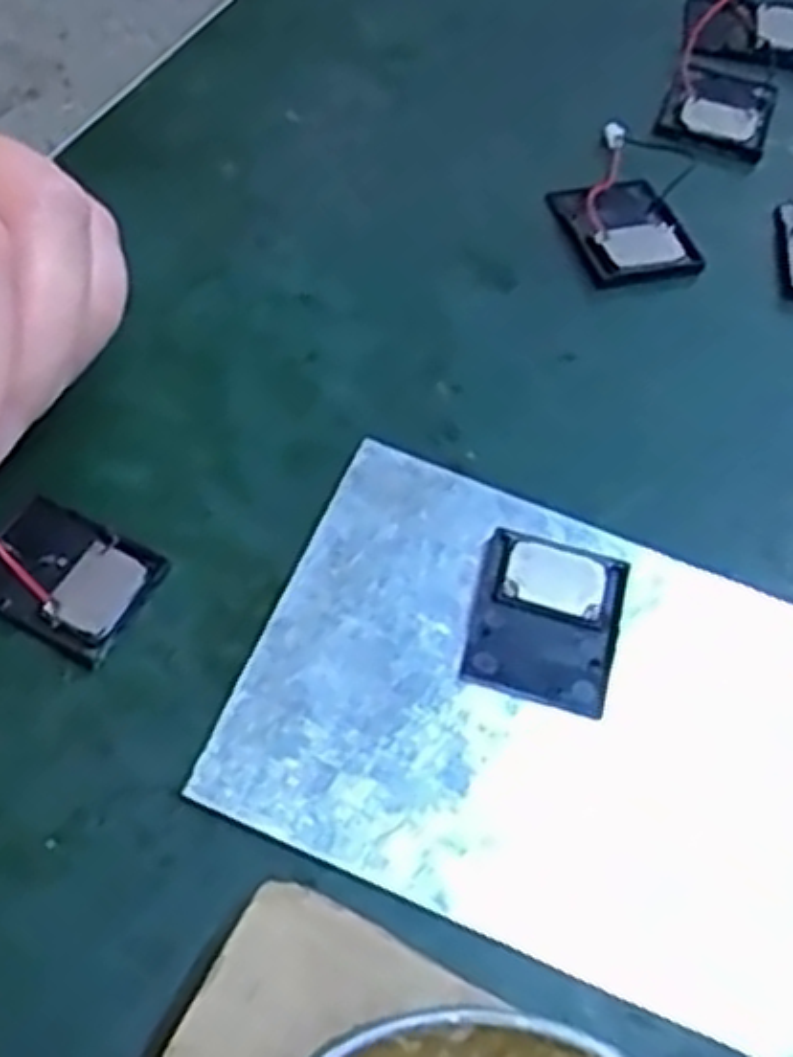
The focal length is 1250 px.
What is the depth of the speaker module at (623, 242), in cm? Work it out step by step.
Edges: (546, 196), (704, 266)
Actual size ≈ 3.9 cm
Size in pixels = sqrt((704 - 546)^2 + (266 - 196)^2) = 173 px
Distance = focal length * actual size / size in pixels = 1250 * 3.9 / 173 = 28.2 cm
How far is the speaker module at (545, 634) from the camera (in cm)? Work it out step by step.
Edges: (566, 545), (526, 697)
Actual size ≈ 2.7 cm
Size in pixels = sqrt((566 - 526)^2 + (697 - 545)^2) = 157 px
Distance = focal length * actual size / size in pixels = 1250 * 2.7 / 157 = 21.5 cm
